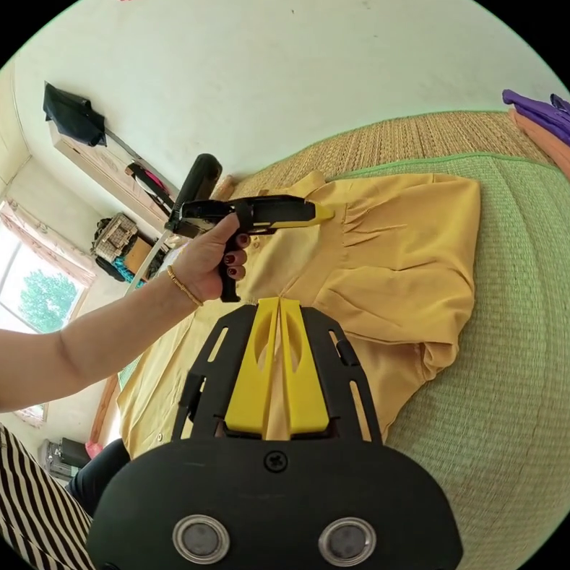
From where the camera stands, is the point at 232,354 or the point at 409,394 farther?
the point at 409,394

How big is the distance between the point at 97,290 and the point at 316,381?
11.743 feet

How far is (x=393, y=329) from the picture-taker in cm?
18.0

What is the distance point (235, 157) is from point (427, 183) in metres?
0.876

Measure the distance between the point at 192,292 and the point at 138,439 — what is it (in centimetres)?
45.8

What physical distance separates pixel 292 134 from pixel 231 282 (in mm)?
719

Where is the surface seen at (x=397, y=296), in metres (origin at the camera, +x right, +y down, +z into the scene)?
(0.121, 0.010, 0.199)

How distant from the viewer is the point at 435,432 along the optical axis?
121mm

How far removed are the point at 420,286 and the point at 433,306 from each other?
1.12 inches

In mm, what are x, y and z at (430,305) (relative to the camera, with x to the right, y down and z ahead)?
(145, 18, 172)

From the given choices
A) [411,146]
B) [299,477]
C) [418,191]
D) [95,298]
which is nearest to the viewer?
[299,477]

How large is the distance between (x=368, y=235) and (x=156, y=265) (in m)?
2.655

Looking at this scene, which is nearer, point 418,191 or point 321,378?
point 321,378

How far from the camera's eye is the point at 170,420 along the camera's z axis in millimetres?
312

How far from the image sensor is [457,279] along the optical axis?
16.7 cm

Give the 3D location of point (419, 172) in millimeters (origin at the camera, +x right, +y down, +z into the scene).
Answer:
(246, -211, 295)

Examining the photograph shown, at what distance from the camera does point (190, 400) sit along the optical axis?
61mm

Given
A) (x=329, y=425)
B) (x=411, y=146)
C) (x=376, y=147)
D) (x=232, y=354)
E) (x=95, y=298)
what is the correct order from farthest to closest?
(x=95, y=298)
(x=376, y=147)
(x=411, y=146)
(x=232, y=354)
(x=329, y=425)

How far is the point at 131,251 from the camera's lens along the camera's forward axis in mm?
2111

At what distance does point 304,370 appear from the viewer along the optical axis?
7.4cm

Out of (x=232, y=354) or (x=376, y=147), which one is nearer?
(x=232, y=354)

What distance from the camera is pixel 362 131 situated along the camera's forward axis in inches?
20.01

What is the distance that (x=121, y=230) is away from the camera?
1.924 meters
